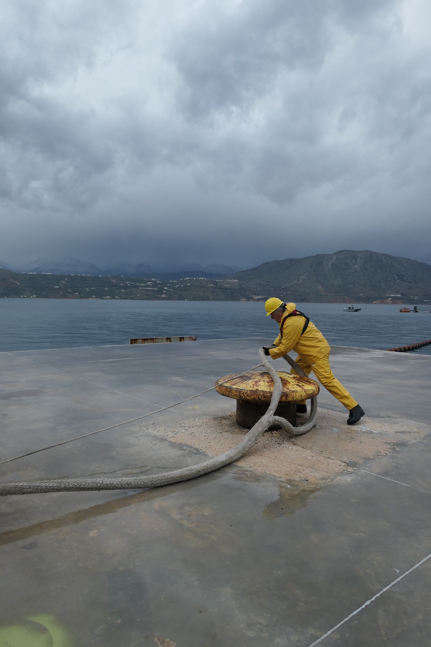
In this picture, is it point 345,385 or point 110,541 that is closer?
point 110,541

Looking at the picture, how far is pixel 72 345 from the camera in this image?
3409 centimetres

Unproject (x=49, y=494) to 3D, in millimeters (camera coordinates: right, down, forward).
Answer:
(-1224, 1262, 2998)

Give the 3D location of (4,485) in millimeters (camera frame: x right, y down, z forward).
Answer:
(-1410, 1087, 2719)

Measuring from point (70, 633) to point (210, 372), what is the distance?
6480 millimetres

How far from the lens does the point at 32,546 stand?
2.30 m

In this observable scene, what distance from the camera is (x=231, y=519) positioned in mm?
2611

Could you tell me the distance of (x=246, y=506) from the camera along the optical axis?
278 cm

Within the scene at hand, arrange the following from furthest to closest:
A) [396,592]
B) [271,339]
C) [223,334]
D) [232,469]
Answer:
[223,334]
[271,339]
[232,469]
[396,592]

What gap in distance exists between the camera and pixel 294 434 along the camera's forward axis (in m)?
4.26

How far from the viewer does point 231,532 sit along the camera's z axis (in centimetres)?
246

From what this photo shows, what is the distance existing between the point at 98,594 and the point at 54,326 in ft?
182

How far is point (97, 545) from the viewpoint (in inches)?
91.0

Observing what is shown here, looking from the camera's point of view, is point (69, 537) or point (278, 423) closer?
point (69, 537)

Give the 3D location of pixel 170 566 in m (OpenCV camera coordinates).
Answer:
(-0.23, 1.28, 2.13)

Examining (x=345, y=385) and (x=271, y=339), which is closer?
(x=345, y=385)

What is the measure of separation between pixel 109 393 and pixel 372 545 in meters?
4.44

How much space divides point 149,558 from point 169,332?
144ft

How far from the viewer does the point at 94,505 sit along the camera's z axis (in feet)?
9.22

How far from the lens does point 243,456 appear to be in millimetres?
3775

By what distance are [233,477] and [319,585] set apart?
134 cm

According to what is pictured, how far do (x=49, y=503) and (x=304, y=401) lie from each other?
3.40 m

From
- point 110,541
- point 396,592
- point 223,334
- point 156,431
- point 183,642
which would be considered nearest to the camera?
point 183,642
